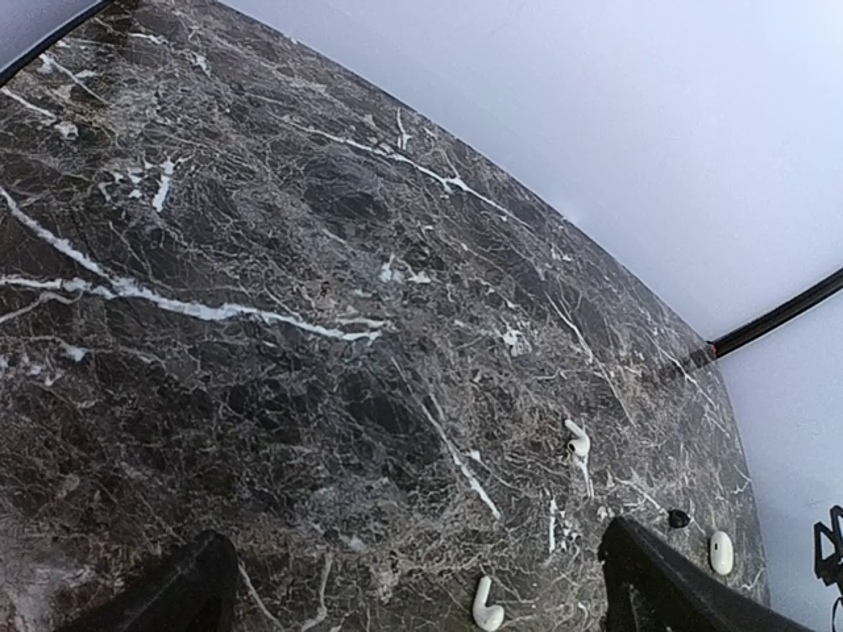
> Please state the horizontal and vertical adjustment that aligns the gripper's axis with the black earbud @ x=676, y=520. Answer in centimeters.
Move 26.9 centimeters to the right and 25.6 centimeters down.
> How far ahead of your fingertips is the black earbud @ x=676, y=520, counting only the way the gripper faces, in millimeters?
Close to 199 millimeters.
